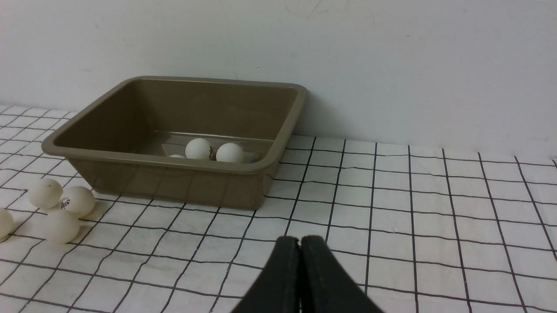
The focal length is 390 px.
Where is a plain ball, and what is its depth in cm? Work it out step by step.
Position in the image: (45, 190)
Endpoints: (30, 187), (59, 199)
Span in pixels = sqrt((59 - 30)**2 + (199 - 187)**2) = 31 px
True span ~ 3.9 cm
Depth = focal length * true span / span in pixels = 390 * 3.9 / 31 = 49.1 cm
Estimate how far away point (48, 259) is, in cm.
45.3
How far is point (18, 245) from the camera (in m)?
0.475
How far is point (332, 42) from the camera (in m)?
0.549
